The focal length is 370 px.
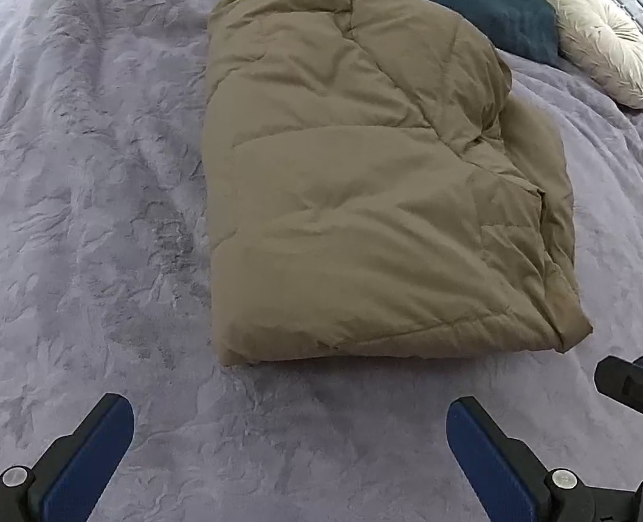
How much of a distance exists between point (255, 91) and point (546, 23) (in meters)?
0.713

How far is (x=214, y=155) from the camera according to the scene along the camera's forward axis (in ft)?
0.766

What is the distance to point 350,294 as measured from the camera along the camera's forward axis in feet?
0.640

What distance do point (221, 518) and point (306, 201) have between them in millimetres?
222

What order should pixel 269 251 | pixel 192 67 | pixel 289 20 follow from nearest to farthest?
pixel 269 251 → pixel 289 20 → pixel 192 67

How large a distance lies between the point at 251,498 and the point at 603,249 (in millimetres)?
481

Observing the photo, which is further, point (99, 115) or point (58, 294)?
point (99, 115)

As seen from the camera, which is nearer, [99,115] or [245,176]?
[245,176]

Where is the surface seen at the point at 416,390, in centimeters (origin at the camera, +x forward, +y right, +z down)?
(27.2, 7.5, 9.9)

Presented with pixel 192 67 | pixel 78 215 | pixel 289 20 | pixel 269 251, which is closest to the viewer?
pixel 269 251

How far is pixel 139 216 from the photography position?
11.27 inches

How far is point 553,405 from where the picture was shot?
0.942ft

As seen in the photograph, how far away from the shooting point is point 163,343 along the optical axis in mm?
252

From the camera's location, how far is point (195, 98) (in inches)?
13.57

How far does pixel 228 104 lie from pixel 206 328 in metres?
0.162

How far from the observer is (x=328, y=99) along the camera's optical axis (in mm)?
224

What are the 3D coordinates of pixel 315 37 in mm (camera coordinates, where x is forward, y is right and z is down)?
(228, -1, -156)

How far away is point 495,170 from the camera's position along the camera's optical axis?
8.97 inches

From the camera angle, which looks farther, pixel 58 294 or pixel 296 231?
pixel 58 294

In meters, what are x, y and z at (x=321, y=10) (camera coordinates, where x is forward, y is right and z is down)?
(0.241, 0.004, -0.193)

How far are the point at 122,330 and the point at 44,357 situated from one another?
0.073 m

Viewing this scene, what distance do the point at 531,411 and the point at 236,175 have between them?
0.312 metres

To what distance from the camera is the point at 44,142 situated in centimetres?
27.9
